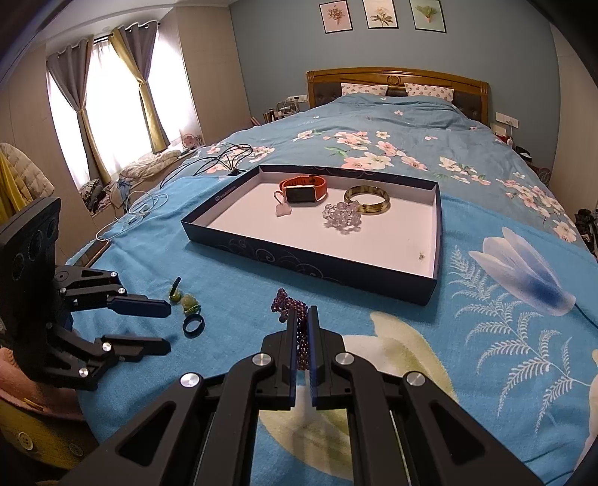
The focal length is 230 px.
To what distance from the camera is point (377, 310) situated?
17.4 cm

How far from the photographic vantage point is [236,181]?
0.348m

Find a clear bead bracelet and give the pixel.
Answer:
[342, 216]

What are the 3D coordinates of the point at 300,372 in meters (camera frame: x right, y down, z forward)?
(0.000, 0.079, 0.147)

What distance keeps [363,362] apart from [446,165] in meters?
0.811

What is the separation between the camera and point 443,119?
1.134 meters

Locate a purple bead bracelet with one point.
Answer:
(290, 303)

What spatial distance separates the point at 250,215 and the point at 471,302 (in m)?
0.286

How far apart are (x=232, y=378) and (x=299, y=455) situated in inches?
3.51

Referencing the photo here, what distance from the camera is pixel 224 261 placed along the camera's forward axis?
9.72 inches

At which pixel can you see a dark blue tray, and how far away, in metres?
[310,258], 0.194 metres

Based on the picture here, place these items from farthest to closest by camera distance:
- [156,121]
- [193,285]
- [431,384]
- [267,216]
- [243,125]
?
[243,125]
[156,121]
[267,216]
[193,285]
[431,384]

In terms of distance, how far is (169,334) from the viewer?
7.13 inches

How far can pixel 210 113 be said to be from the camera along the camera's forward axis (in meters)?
2.072

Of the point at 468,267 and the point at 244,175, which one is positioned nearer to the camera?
the point at 468,267

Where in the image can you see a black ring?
(193, 324)

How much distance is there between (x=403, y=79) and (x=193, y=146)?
89.82 inches

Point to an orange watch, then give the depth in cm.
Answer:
(303,189), 29.9 cm

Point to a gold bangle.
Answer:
(367,199)

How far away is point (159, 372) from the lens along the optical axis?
15.1cm

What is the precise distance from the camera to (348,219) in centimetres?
25.9

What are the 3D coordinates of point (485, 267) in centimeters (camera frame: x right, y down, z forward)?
(19.0, 0.8, 18.0)

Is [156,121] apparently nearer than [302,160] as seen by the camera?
No
